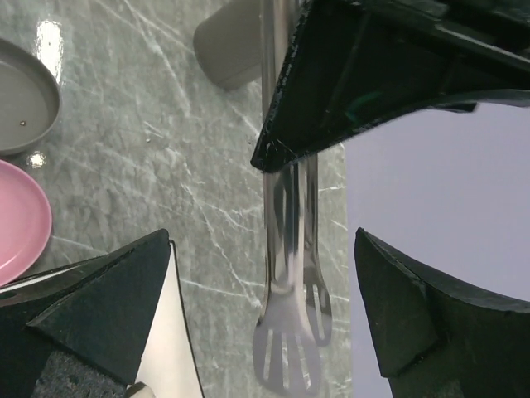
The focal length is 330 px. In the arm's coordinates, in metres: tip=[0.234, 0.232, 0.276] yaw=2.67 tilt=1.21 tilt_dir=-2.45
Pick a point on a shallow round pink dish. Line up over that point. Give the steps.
Shallow round pink dish: at (25, 205)
Spot straight below the gripper: (82, 242)
Gap right in the image ≈ -0.054 m
Gap up in the image ≈ 0.032 m
Image right, in the arm's axes = (cos(yaw), sin(yaw)) = (cos(2.67), sin(2.67)) = (-0.891, 0.454)
Image up, in the arm's axes = (-sin(yaw), cos(yaw)) = (-0.454, -0.891)
Move = gap right × image right + gap up × image up = -0.054 × (-0.891, 0.454) + 0.032 × (-0.454, -0.891) = (0.034, -0.053) m
New position = tip + move = (0.234, 0.232) + (0.034, -0.053) = (0.268, 0.179) m
Length of the move = √(0.034² + (-0.053)²) = 0.063 m
Lined up to begin with (within 0.02 m)? 0.063 ≥ 0.02, so no
